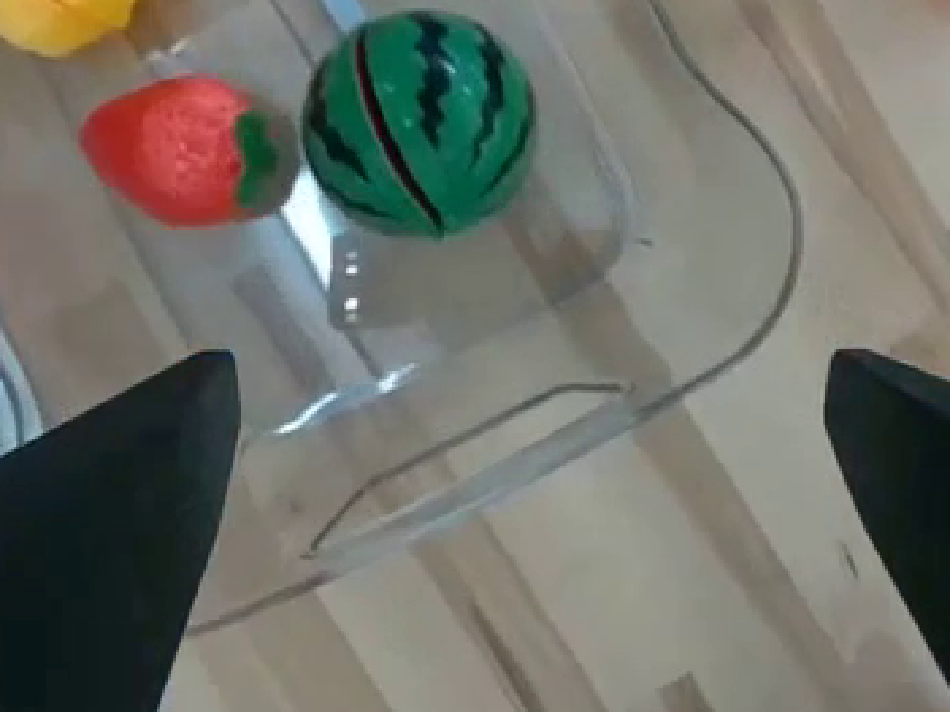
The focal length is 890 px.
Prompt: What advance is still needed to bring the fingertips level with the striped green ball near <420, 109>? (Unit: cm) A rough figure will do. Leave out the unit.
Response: 11

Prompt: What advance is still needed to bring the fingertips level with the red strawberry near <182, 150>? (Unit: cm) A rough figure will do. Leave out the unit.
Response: 13

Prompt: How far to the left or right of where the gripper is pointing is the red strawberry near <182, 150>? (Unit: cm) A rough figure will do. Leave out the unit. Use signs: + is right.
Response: -9

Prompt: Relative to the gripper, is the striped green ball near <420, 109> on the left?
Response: Yep

